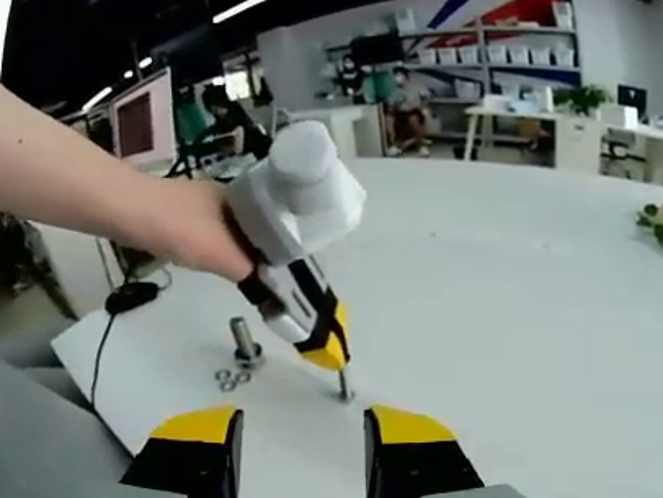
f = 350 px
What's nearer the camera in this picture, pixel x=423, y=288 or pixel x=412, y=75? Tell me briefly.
In the comparison between pixel x=423, y=288 and pixel x=412, y=75, the closer to the camera is pixel x=423, y=288.

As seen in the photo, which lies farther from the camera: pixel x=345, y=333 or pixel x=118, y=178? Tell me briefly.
Given pixel x=345, y=333 and pixel x=118, y=178, the farther one from the lens is pixel x=345, y=333.

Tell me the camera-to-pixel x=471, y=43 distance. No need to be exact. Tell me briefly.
Pixel x=471, y=43 sits 4.08 m from the camera.

